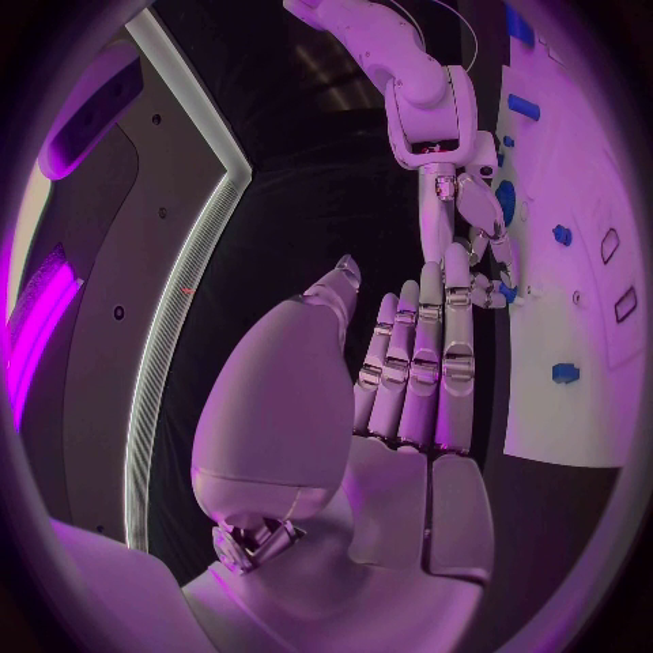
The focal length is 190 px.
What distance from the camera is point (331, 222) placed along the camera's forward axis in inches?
32.69

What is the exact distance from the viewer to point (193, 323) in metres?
1.06

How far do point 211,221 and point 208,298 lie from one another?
1.719 feet

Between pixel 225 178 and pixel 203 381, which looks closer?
pixel 203 381

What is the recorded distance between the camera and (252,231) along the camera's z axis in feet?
3.48

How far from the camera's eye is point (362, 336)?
2.093ft

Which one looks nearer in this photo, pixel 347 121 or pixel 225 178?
pixel 347 121

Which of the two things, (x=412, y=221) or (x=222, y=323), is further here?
(x=222, y=323)

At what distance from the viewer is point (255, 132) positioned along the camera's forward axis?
3.444ft

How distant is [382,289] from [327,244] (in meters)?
0.32

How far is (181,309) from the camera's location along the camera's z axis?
1057 mm

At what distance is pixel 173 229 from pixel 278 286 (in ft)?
3.11

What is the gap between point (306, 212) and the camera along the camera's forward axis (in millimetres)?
912

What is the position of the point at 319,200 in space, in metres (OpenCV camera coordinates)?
(-0.062, -0.546, 0.904)

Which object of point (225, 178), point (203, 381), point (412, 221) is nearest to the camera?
point (412, 221)

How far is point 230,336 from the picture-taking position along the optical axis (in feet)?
2.94

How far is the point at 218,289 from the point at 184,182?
74.5cm

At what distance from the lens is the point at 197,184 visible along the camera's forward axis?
1014mm

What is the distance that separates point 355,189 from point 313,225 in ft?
0.86

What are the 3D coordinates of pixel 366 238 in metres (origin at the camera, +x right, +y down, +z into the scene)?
(0.153, -0.300, 0.738)

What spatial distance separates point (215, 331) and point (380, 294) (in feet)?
2.99

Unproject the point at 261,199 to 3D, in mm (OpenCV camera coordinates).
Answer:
(-486, -725, 1134)

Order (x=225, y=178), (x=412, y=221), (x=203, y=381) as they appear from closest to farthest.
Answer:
(x=412, y=221), (x=203, y=381), (x=225, y=178)
